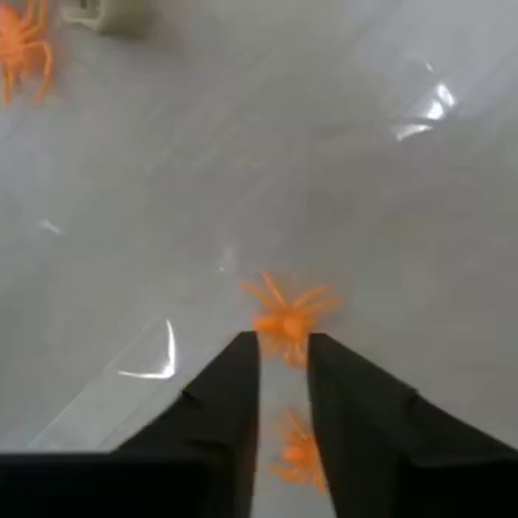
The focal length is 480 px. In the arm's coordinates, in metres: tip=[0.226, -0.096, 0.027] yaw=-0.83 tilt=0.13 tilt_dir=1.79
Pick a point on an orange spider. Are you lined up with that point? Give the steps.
Orange spider: pixel (15, 31)
Spot straight below the gripper: (288, 298)
Offset right in the image ≈ -0.075 m
Offset up in the image ≈ 0.075 m
Image right, in the arm's axes = (cos(yaw), sin(yaw)) = (cos(-0.83), sin(-0.83)) = (0.675, -0.738)
Image up, in the arm's axes = (-sin(yaw), cos(yaw)) = (0.738, 0.675)
Move = offset right · image right + offset up · image up = -0.075 · (0.675, -0.738) + 0.075 · (0.738, 0.675) = (0.005, 0.106) m
New position = tip + move = (0.226, -0.096) + (0.005, 0.106) = (0.231, 0.010) m
Length of the move = √(0.005² + 0.106²) = 0.106 m
Lined up (within 0.02 m)? 0.106 ≥ 0.02, so no
